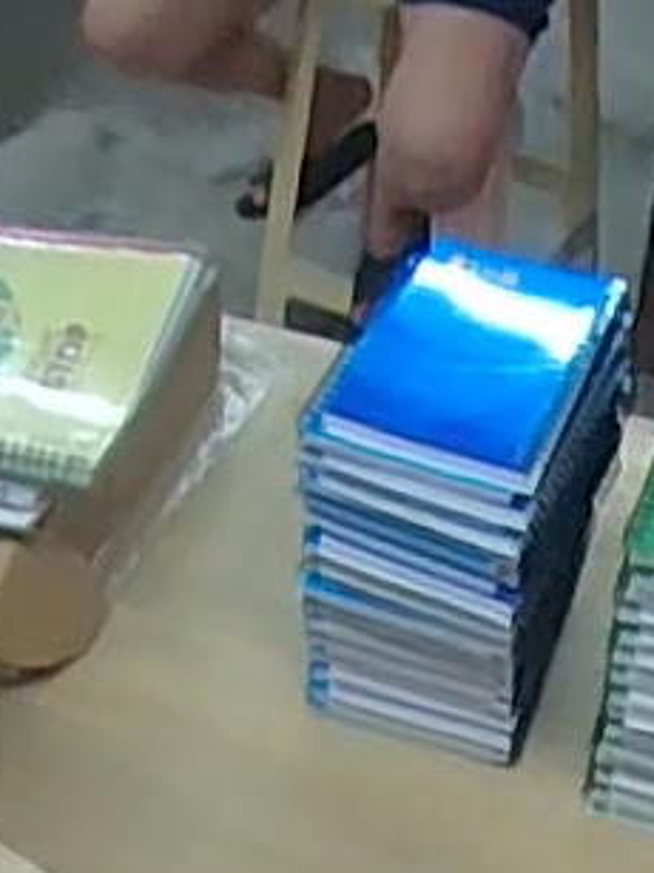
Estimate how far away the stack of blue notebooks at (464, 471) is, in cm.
72.3
